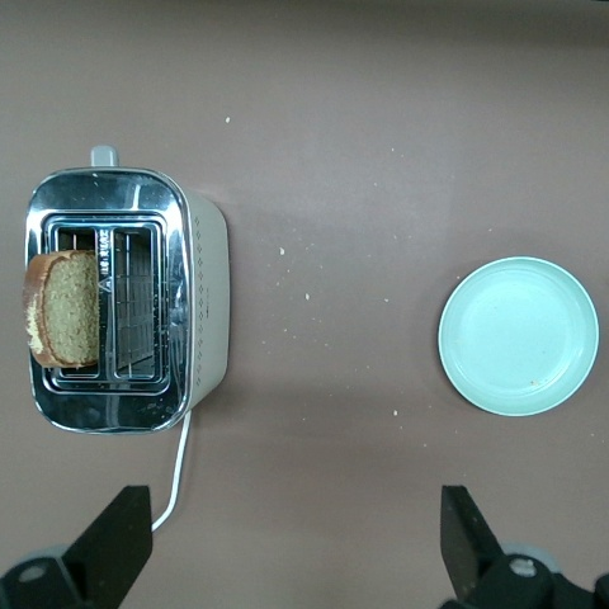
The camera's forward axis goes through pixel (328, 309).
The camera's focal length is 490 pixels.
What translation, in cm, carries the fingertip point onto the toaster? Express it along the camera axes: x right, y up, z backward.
[-14.5, 12.7, -27.9]
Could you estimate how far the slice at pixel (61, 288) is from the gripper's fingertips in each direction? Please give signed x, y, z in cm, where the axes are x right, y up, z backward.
[-22.1, 8.1, -25.9]
